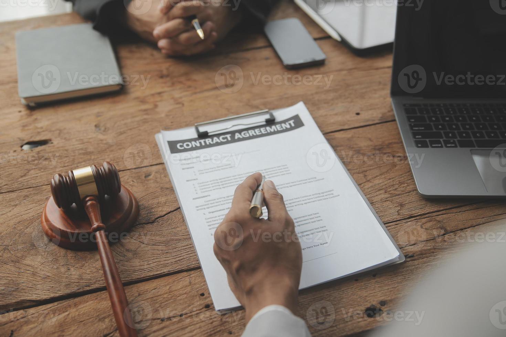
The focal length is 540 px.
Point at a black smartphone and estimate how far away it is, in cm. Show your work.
Position in the image: (293, 43)
Edge pixels: (269, 21), (317, 64)
Span in pixels = sqrt((317 - 269)**2 + (64 - 21)**2) = 64 px
True span ~ 10.8 cm
Depth = focal length * true span / span in pixels = 540 * 10.8 / 64 = 91.1 cm
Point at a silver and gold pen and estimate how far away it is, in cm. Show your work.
Position in the image: (257, 200)
Edge pixels: (254, 217), (262, 175)
Span in pixels = sqrt((262 - 254)**2 + (217 - 175)**2) = 43 px
True span ~ 4.6 cm
Depth = focal length * true span / span in pixels = 540 * 4.6 / 43 = 57.8 cm
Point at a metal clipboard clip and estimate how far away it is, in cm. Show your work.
Position in the image: (232, 118)
Edge pixels: (196, 130), (274, 115)
Span in pixels = sqrt((274 - 196)**2 + (130 - 115)**2) = 79 px
True span ~ 11.0 cm
Depth = focal length * true span / span in pixels = 540 * 11.0 / 79 = 75.2 cm
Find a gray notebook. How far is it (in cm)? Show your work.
Position in the image: (64, 63)
Edge pixels: (18, 64), (116, 62)
Span in pixels = sqrt((116 - 18)**2 + (64 - 62)**2) = 98 px
True span ~ 14.9 cm
Depth = focal length * true span / span in pixels = 540 * 14.9 / 98 = 82.1 cm
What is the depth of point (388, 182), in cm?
67.7
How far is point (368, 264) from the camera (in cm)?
58.5
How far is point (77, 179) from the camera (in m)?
0.58
